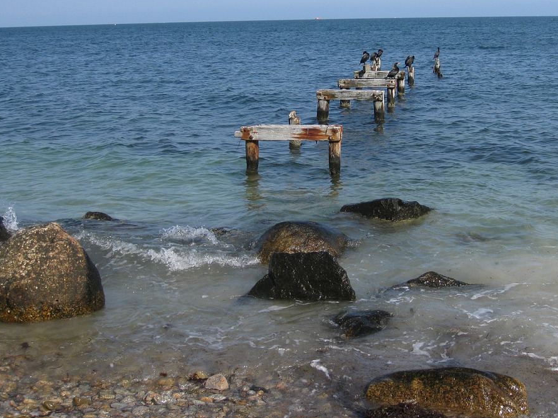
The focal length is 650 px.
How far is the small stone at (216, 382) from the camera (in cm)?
594.5
